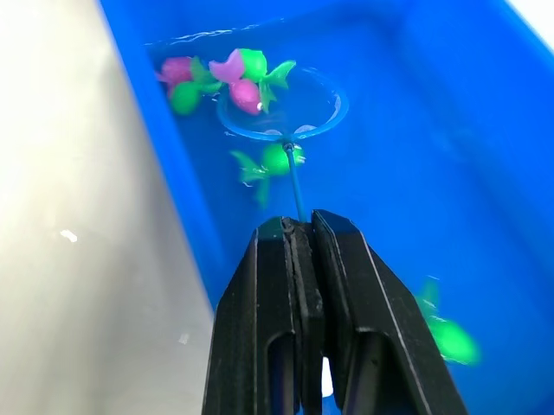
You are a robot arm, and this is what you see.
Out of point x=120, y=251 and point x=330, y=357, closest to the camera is point x=330, y=357.
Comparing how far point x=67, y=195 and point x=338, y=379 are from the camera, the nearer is point x=338, y=379.
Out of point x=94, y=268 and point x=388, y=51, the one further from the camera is point x=388, y=51.
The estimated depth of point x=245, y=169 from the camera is 17.4 centimetres.
